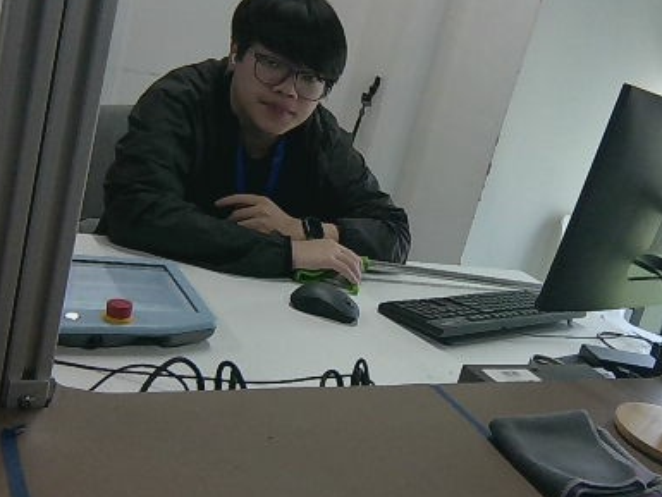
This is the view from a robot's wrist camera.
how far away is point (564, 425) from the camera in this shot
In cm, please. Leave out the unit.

72.6

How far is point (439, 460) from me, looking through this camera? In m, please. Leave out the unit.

0.654

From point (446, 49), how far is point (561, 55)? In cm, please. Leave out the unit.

37.6

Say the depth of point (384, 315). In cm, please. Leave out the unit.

126.5

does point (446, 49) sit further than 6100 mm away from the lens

no

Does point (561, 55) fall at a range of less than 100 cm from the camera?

no

